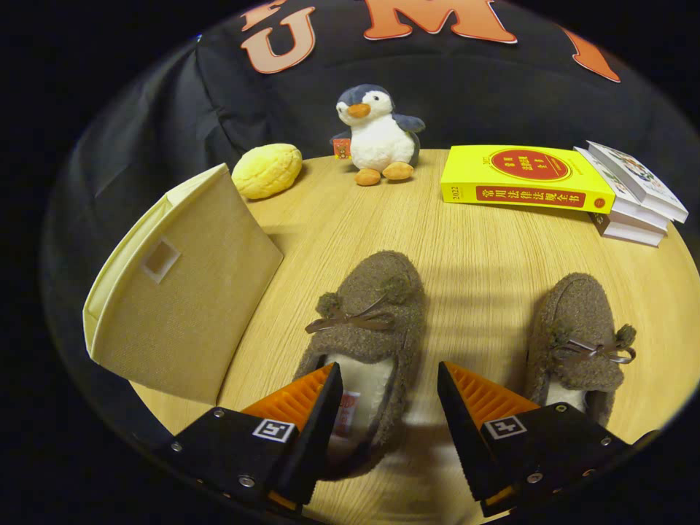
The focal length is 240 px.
(1) checking depth order, point (x=488, y=168) or point (x=405, y=126) nearer the camera?
Solution: Point (x=488, y=168)
(2) What's the camera's distance to point (x=376, y=166)?
Solution: Approximately 0.398 metres
(3) what's the gap in depth from point (x=574, y=386) to point (x=463, y=241)
Solution: Approximately 0.185 metres
